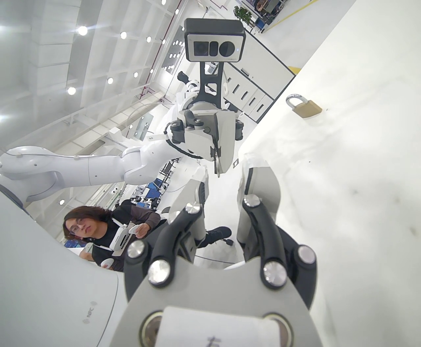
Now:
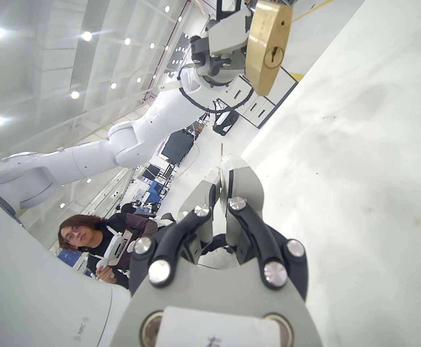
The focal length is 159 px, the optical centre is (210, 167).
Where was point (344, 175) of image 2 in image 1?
[333, 164]
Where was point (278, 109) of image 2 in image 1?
[276, 103]
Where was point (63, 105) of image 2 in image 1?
[60, 101]
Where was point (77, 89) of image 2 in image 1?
[73, 84]
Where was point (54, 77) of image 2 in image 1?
[50, 72]
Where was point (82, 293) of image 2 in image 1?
[89, 280]
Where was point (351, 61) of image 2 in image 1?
[344, 57]
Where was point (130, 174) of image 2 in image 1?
hidden
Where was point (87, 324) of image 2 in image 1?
[96, 307]
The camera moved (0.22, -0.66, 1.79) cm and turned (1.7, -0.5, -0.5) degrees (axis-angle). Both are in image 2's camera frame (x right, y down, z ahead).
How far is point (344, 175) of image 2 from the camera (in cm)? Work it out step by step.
In image 1: (333, 164)
Lens distortion: too large to triangulate
Depth ~ 19.4 cm
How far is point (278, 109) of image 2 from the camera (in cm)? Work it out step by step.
In image 1: (276, 103)
Lens distortion: small
Corrected for the turn = (276, 103) rotated by (-1.7, 0.5, 0.5) degrees = (277, 109)
Shift in x = 277 - 278 = -1 px, too small to triangulate
Depth ~ 46.1 cm
